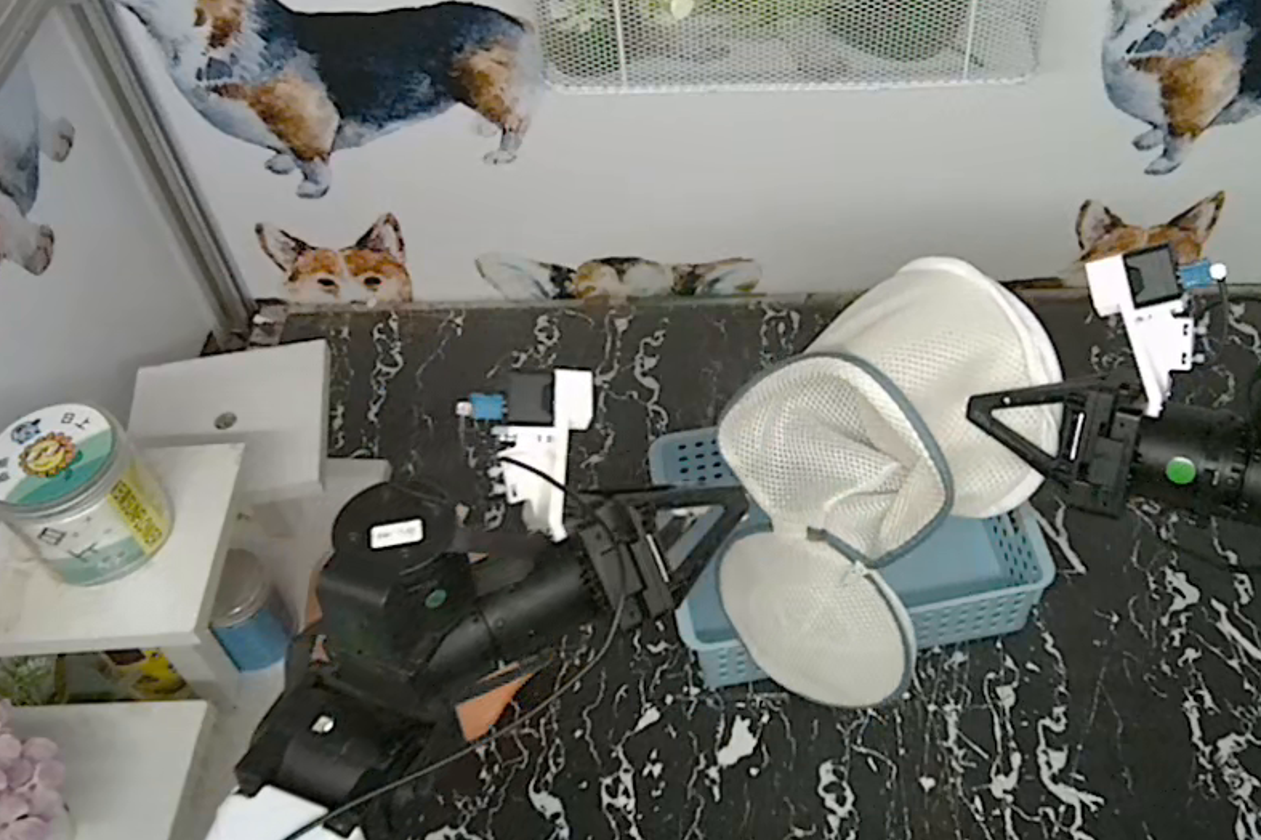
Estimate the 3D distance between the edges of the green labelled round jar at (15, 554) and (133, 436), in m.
0.099
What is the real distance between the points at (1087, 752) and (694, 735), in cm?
30.5
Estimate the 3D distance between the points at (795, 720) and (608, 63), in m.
0.529
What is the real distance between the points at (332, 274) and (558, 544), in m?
0.738
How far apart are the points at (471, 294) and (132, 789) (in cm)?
62.9
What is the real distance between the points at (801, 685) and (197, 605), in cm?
40.9
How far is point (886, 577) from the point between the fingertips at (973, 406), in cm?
13.5
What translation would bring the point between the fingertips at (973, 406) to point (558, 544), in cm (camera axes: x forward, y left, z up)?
-8.5, 23.4, -7.2
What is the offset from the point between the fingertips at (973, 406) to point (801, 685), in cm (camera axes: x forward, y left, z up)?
15.6, 9.7, -20.3
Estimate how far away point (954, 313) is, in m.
0.697
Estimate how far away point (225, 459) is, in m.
0.827
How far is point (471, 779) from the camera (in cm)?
92.1
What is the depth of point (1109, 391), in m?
0.660
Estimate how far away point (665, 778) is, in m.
0.916
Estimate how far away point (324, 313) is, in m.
1.253
